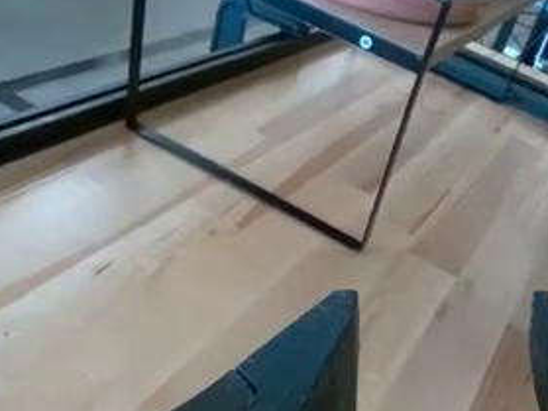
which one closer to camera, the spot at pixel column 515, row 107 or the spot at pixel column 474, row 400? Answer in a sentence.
That's the spot at pixel column 474, row 400.
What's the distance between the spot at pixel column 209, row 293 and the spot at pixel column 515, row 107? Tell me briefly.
Straight line: 20.3 in.
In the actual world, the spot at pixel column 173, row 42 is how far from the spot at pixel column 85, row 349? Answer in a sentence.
My estimate is 103.9 in.
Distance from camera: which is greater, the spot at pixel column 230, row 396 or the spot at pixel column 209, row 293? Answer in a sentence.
The spot at pixel column 209, row 293 is the farther one.
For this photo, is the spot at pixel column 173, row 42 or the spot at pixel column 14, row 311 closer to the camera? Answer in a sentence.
The closer one is the spot at pixel column 14, row 311.
